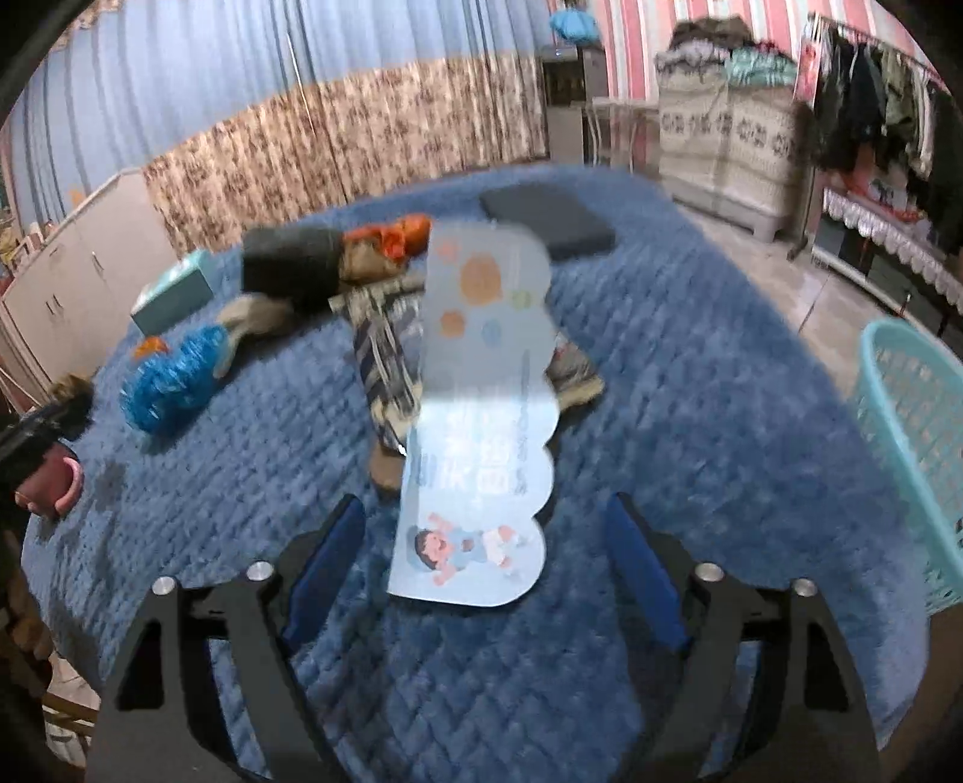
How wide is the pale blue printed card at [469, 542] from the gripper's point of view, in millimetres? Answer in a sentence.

From the image, the width of the pale blue printed card at [469, 542] is estimated at 52 mm.

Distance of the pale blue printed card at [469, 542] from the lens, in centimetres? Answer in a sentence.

The pale blue printed card at [469, 542] is at a depth of 11.3 cm.

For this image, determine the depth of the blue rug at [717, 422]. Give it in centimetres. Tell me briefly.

The depth of the blue rug at [717, 422] is 14.0 cm.

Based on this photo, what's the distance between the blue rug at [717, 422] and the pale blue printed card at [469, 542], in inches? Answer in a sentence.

Between the blue rug at [717, 422] and the pale blue printed card at [469, 542], the distance is 4.6 in.

